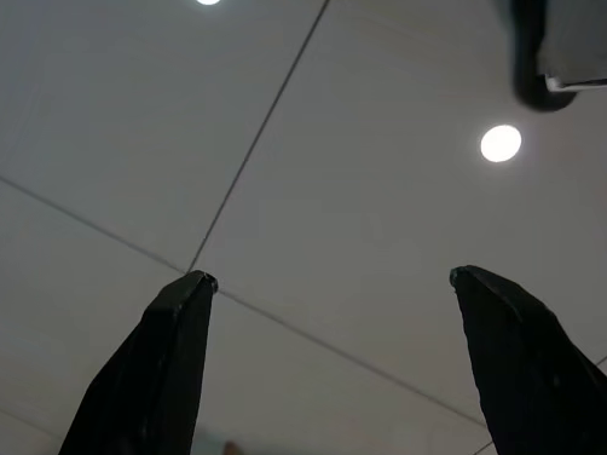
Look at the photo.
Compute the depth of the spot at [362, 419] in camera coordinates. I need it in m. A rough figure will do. about 0.83 m
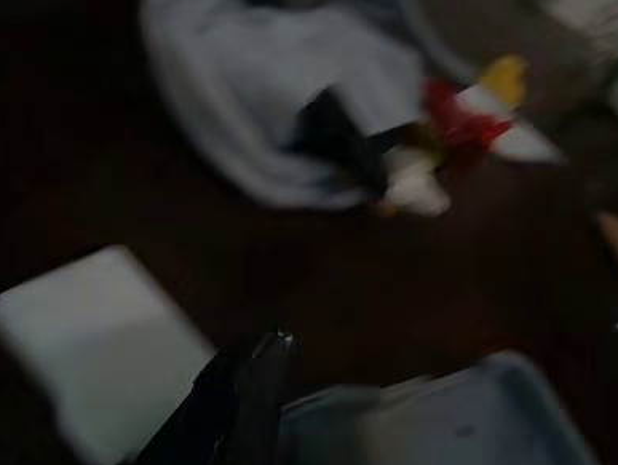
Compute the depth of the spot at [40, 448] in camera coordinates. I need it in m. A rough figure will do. about 0.13 m
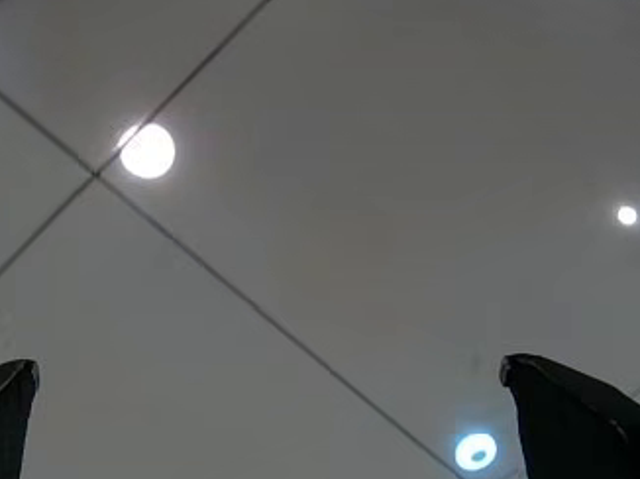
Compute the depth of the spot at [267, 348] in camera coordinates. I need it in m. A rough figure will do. about 0.80 m
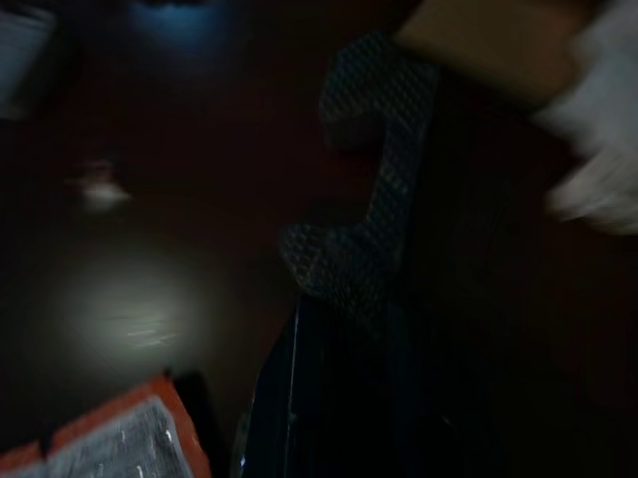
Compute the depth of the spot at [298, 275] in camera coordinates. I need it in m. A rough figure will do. about 0.10 m
